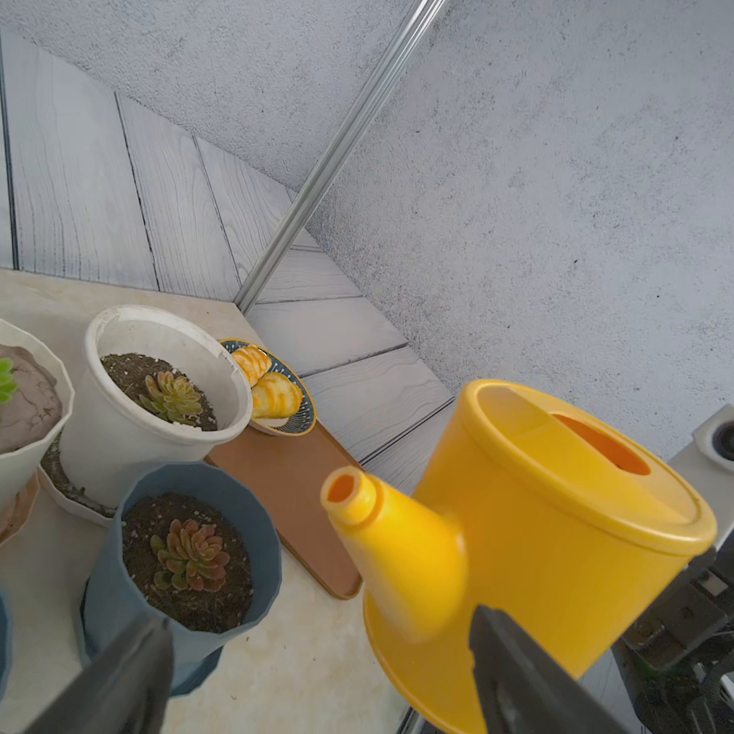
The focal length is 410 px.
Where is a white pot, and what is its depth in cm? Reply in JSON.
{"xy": [118, 441], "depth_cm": 35.6}
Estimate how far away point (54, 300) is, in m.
0.555
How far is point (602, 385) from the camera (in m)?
0.604
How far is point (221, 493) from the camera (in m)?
0.374
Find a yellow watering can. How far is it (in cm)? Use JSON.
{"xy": [550, 526], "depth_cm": 13.8}
